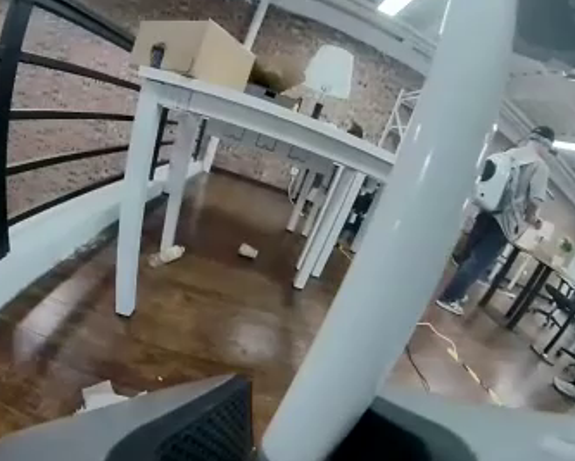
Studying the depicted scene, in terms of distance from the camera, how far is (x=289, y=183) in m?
3.779

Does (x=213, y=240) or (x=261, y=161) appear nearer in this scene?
(x=213, y=240)

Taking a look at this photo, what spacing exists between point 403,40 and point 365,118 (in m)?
1.324

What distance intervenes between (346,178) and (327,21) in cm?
318.4

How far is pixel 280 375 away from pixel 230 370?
0.180m

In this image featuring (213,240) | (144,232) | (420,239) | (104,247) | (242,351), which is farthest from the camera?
(213,240)

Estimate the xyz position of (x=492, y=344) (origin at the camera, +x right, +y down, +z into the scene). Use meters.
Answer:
(1.651, 0.886, 1.666)

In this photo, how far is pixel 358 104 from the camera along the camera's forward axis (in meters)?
3.500

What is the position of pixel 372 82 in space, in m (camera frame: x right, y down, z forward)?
(1.206, -2.132, 3.406)

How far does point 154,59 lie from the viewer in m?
0.557

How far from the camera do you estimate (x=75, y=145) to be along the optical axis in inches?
128.46

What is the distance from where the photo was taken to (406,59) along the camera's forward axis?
3306mm

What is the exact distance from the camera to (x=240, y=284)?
4.219 ft

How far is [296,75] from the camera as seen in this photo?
81.3 cm

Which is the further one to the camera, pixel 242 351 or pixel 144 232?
pixel 144 232

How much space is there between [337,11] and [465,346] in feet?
13.554

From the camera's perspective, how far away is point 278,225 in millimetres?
2409
